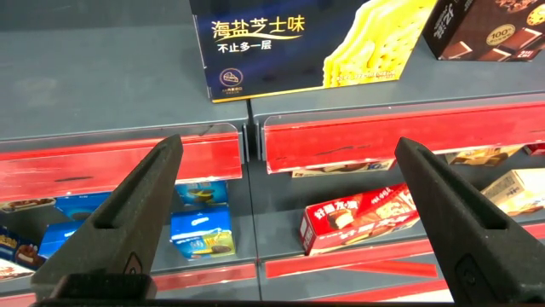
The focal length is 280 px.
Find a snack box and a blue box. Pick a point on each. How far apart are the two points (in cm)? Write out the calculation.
Snack box: pixel (349, 220), depth ≈ 48.7 cm
Blue box: pixel (201, 234), depth ≈ 45.1 cm
Difference across the image ≈ 25.1 cm
Depth difference = 48.7 - 45.1 = 3.6 cm
Straight-line distance = sqrt(difference across the image^2 + depth difference^2) = sqrt(25.1^2 + 3.6^2) = 25.4 cm
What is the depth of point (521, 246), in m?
0.071
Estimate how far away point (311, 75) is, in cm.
22.2
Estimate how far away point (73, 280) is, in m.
0.059
